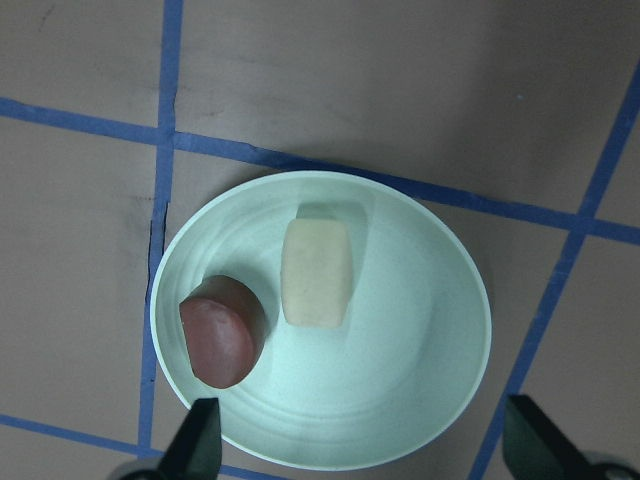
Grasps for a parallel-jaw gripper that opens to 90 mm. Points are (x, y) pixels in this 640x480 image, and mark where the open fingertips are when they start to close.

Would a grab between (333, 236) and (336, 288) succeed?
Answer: No

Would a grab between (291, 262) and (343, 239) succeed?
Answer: No

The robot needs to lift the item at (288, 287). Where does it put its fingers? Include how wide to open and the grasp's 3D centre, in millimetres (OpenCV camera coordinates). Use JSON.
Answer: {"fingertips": [[269, 259], [370, 265]], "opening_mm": 59, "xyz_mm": [-3, 14, 270]}

